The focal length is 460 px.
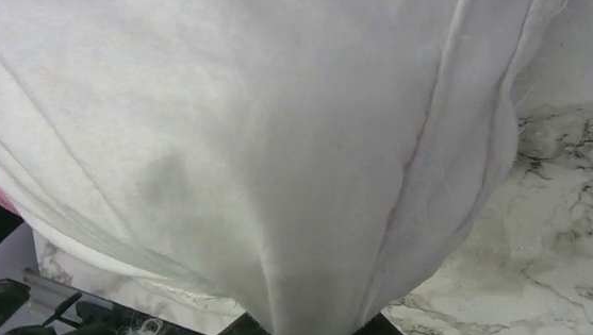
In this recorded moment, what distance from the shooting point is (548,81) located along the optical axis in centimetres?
25.3

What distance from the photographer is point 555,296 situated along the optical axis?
25.9cm

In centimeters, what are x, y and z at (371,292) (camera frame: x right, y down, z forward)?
(1.6, 2.7, 9.6)

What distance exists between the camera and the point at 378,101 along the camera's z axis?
10.4 cm

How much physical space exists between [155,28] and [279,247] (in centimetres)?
6.2

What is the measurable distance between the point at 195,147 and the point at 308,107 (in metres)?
0.027

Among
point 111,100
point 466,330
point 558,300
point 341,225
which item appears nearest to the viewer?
point 341,225

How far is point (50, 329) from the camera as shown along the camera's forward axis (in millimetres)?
561

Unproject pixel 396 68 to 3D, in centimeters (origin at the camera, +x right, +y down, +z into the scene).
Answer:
(2.3, -2.3, 10.8)

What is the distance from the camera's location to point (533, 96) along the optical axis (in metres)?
0.259

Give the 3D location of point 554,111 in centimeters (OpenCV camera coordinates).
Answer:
(14.6, -3.2, 25.2)

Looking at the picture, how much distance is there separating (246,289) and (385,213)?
0.034 meters

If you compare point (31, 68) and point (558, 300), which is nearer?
point (31, 68)

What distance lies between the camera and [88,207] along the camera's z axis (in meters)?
0.123

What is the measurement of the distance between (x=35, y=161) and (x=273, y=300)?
0.082 metres

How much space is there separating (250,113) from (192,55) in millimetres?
22

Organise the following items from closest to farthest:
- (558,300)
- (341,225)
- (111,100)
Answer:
(341,225)
(111,100)
(558,300)

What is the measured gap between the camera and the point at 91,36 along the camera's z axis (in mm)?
125

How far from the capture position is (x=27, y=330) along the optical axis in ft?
1.753

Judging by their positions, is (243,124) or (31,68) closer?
(243,124)

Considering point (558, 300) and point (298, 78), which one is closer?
point (298, 78)

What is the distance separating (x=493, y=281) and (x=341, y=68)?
9.19 inches

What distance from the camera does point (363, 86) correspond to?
10.4 centimetres
